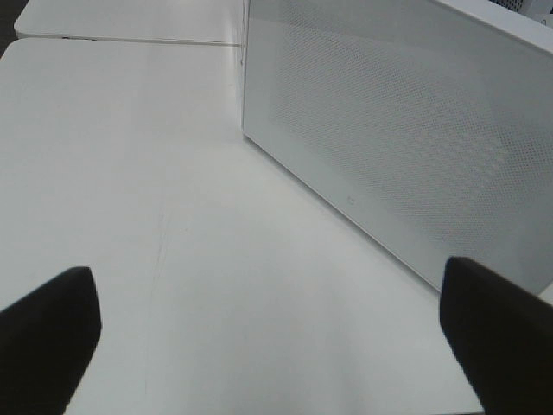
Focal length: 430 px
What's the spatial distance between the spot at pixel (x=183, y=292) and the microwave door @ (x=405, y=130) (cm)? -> about 24.5 centimeters
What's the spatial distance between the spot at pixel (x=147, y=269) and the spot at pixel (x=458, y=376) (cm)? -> about 29.5 centimeters
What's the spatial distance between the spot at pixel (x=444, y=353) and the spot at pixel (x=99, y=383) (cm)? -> about 29.1 centimeters
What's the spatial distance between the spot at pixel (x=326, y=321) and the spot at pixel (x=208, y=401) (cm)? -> about 12.1 centimeters
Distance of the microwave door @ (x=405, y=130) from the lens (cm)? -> about 34.5 centimeters
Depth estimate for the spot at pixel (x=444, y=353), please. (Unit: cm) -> about 38.0 centimeters
